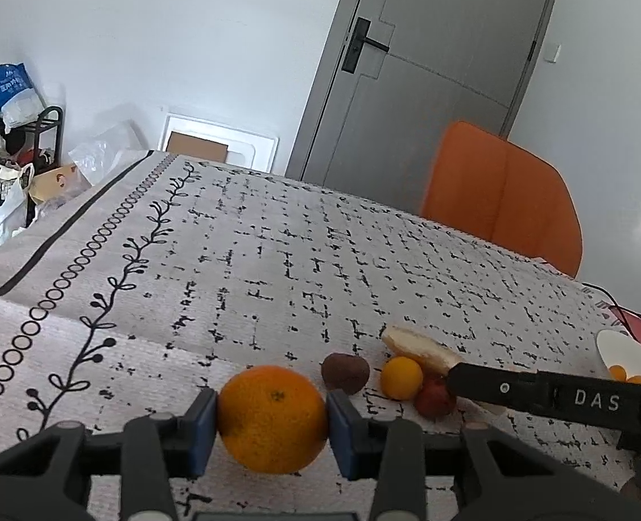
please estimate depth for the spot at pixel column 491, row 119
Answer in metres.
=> 1.702 m, roughly.
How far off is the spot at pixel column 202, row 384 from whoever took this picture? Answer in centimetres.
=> It's roughly 19.2 cm from the lens.
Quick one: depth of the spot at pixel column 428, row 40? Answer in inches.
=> The depth is 60.1 in.
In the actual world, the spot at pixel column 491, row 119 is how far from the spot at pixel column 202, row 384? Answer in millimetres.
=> Approximately 1855 mm.
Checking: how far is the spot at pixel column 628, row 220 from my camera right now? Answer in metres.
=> About 1.007 m.
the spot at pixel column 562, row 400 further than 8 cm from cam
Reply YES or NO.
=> YES
